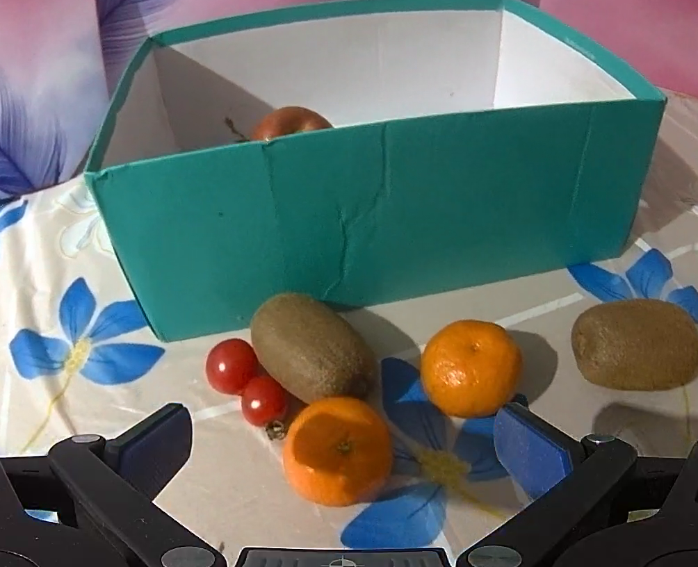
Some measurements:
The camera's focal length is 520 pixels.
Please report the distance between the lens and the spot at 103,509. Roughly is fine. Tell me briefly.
69 mm, roughly.
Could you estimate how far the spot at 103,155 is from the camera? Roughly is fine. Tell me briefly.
About 218 mm.
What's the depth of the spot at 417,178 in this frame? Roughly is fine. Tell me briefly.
The depth is 223 mm.
